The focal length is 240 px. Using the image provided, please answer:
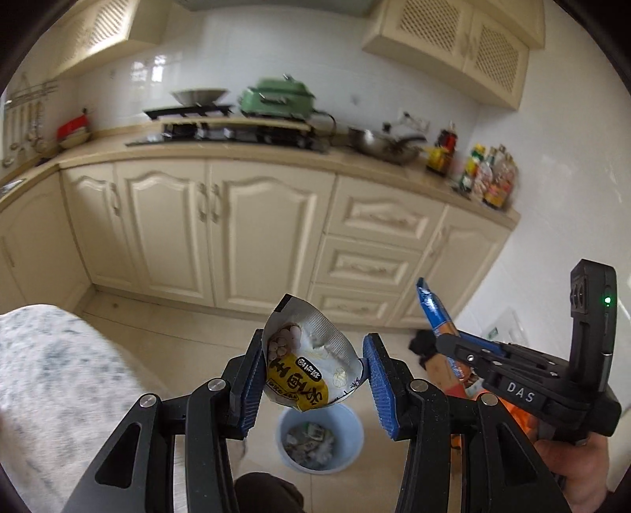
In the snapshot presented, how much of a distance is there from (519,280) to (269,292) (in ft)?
3.629

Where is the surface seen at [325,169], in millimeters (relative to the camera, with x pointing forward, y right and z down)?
(741, 20, -336)

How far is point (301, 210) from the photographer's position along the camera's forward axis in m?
0.828

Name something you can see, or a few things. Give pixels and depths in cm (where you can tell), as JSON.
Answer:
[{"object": "yellow label", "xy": [307, 363], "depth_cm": 10.4}, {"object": "light blue trash bin", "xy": [320, 438], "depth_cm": 73.1}, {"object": "round marble-pattern table", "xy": [51, 395]}]

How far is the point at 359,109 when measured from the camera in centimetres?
104.2

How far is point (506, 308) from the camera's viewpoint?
2.945 feet

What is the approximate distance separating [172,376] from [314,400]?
96.1 centimetres

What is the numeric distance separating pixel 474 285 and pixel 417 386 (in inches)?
50.72

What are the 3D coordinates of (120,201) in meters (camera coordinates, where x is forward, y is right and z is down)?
(0.713, -0.761, -0.286)

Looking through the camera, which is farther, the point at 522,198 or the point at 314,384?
the point at 522,198

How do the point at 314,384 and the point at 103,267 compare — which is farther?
the point at 103,267

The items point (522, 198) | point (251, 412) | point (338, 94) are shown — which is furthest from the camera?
point (338, 94)

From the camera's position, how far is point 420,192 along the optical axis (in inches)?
31.40

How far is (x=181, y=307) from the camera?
1063 mm

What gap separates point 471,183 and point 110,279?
176.4 cm

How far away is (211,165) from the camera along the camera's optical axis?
0.695 meters

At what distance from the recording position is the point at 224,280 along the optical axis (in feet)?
3.277

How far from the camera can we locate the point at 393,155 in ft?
2.874
